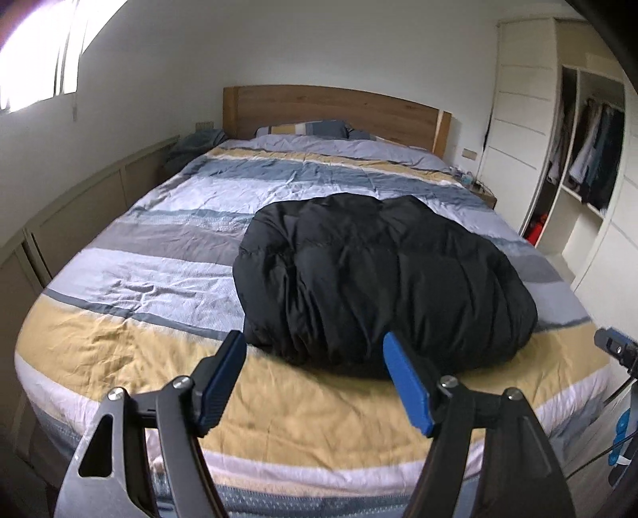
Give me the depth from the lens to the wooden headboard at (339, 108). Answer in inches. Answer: Estimated at 62.3in.
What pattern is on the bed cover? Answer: Broad stripes
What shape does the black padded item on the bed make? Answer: A bulky, rounded mound
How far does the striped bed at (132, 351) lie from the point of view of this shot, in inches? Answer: Its depth is about 12.4in.
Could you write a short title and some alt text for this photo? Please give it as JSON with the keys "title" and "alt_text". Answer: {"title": "Black Padded Bundle on a Bed", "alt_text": "A puffy black padded item lies on a bed with striped bedding and a wooden headboard, with gripper arms in front and an open wardrobe to the right."}
